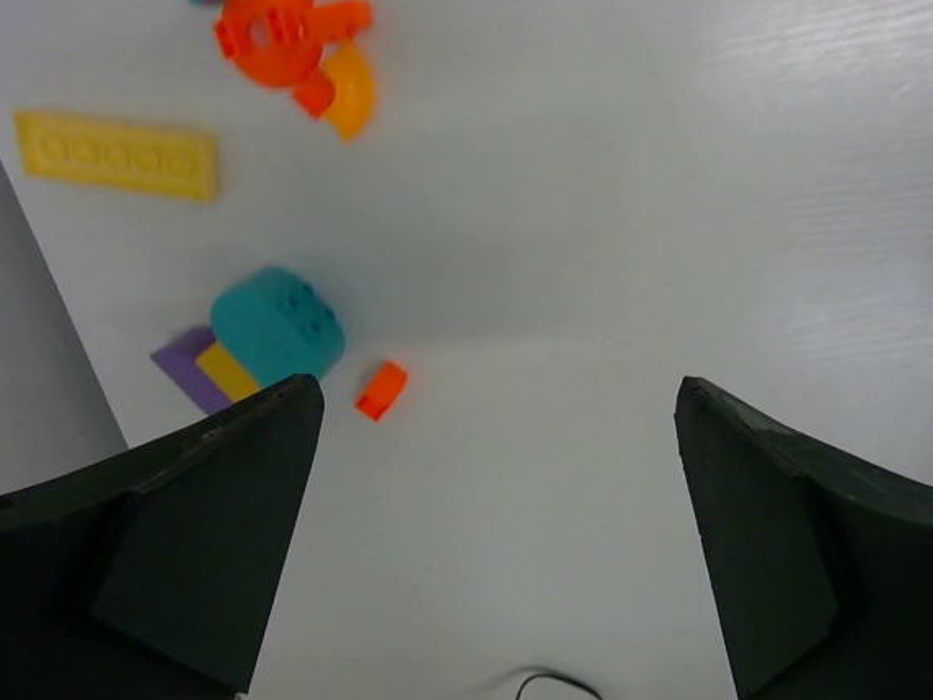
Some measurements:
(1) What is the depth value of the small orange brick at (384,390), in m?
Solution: Approximately 0.332 meters.
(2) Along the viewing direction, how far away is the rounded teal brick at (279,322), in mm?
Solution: The rounded teal brick at (279,322) sits about 302 millimeters away.
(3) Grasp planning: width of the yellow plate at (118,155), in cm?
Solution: Probably around 3.4 centimeters.
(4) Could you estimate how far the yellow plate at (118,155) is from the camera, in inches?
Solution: Roughly 12.2 inches.
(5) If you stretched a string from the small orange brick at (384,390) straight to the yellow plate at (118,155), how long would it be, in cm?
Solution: About 17.4 centimeters, straight-line.
